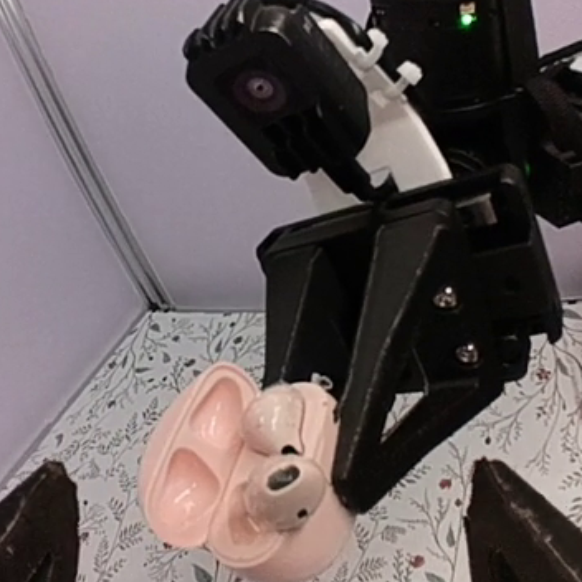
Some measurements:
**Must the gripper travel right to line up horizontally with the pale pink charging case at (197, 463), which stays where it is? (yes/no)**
No.

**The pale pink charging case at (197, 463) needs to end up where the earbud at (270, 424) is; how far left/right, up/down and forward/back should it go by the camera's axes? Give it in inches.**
Right: 0.6 inches / up: 0.4 inches / forward: 0.0 inches.

